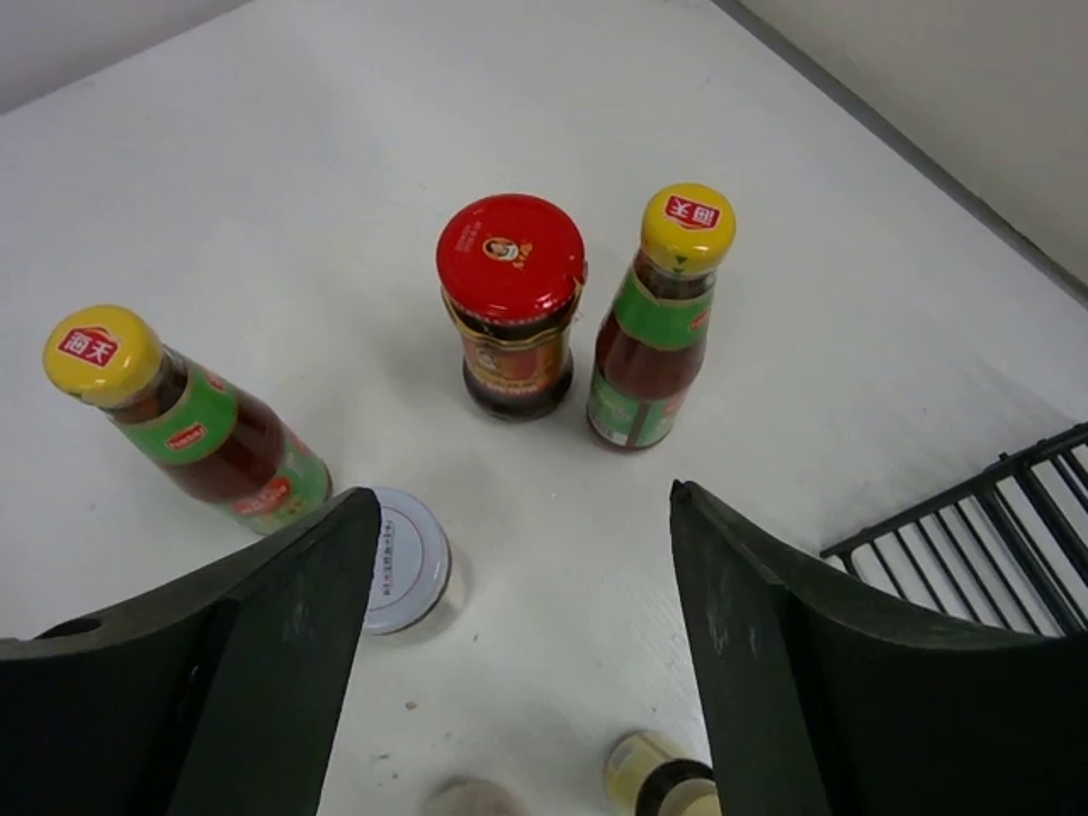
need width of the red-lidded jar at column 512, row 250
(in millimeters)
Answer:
approximately 57 mm
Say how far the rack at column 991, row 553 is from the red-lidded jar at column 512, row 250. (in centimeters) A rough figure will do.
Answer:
approximately 32 cm
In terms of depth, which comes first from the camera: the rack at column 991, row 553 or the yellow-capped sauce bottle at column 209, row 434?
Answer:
the yellow-capped sauce bottle
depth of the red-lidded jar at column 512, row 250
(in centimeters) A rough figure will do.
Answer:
approximately 29 cm
